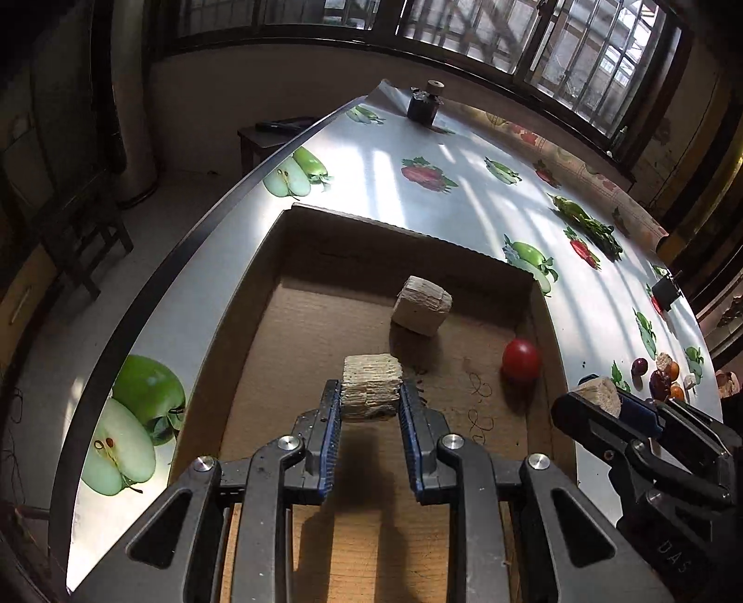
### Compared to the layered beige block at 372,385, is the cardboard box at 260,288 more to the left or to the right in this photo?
left

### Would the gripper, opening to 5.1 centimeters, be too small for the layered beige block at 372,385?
nope

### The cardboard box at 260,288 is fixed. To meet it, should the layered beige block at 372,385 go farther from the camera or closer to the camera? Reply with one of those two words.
farther

